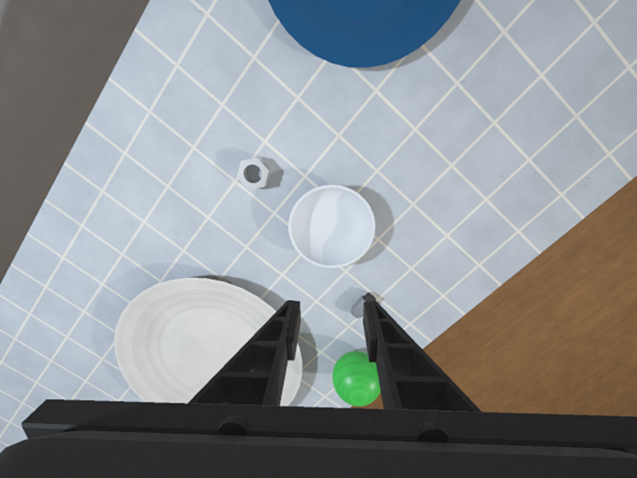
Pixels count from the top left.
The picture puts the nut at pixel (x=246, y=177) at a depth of 33.5 centimeters.
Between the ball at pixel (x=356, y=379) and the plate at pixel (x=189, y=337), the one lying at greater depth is the plate.
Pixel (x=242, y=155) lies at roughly 33.8 centimeters from the camera.
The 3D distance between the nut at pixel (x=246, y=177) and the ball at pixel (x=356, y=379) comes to 27.5 centimeters.
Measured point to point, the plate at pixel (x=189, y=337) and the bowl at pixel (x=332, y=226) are 26.2 centimeters apart.
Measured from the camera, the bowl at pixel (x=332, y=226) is 35.6 centimeters away.
